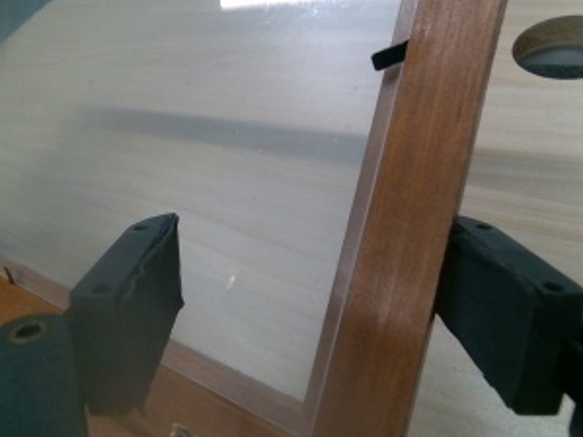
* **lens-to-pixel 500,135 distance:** 7.8 inches
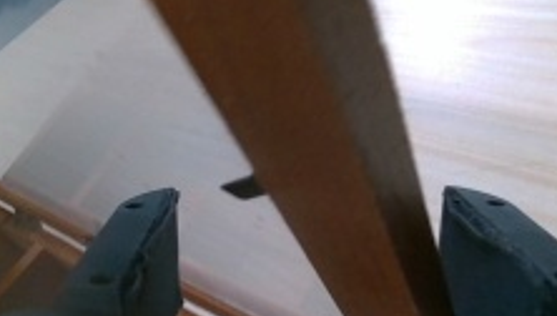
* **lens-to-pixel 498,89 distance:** 11.6 inches
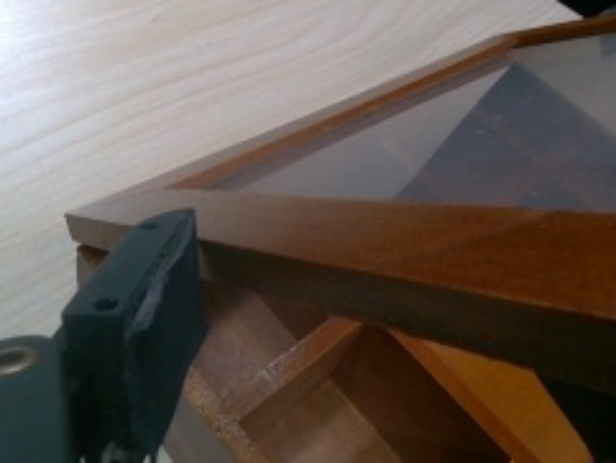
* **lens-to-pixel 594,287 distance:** 2.5 inches
